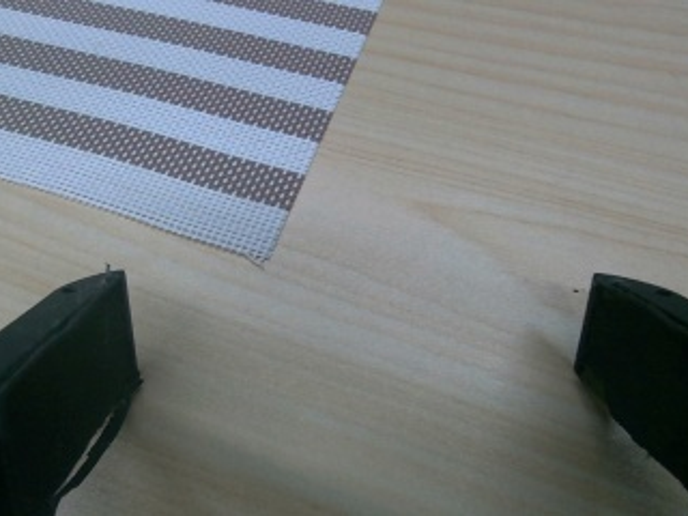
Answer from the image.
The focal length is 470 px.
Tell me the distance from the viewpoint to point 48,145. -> Approximately 12.0 centimetres.
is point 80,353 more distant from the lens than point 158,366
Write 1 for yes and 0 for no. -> 0
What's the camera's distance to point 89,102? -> That's 12.8 centimetres.
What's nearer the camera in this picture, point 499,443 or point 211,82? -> Going with point 499,443.
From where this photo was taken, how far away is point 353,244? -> 11.1 centimetres from the camera.
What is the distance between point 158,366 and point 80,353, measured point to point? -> Approximately 3.2 centimetres.
